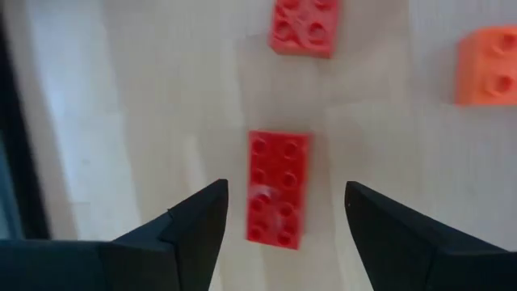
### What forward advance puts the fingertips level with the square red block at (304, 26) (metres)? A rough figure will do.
0.04 metres

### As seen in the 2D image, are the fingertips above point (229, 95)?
no

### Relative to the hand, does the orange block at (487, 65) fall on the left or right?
right

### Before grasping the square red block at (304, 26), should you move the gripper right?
yes

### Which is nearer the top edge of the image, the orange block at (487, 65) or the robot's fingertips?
the orange block at (487, 65)

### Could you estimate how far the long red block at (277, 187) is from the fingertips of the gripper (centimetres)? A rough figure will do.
3 centimetres

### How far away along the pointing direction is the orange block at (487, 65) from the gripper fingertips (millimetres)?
15 millimetres

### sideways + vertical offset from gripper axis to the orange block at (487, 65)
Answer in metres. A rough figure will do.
right 0.08 metres; up 0.05 metres

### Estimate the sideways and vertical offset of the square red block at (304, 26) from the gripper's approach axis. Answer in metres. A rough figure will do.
right 0.01 metres; up 0.07 metres

